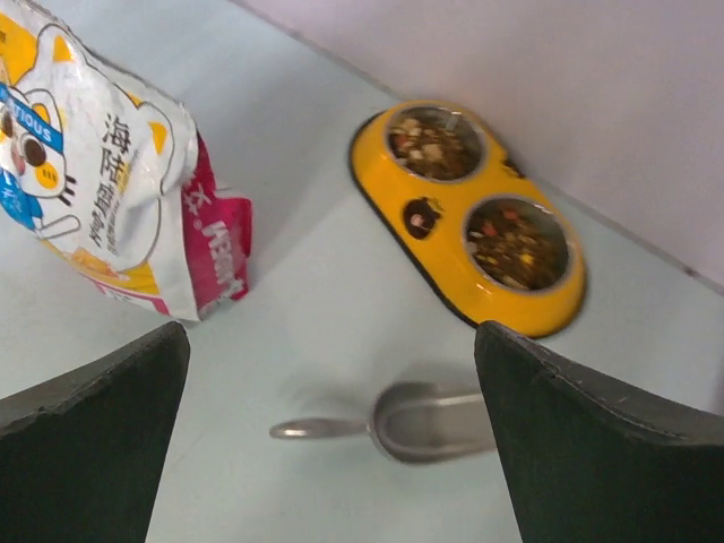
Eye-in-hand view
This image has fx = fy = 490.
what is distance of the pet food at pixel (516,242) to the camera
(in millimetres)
602mm
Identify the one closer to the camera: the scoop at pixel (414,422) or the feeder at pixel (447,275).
the scoop
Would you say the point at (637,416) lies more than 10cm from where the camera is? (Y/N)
N
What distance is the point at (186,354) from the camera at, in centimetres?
15.1cm
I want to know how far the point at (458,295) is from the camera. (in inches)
22.5in
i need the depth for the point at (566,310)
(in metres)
0.585m
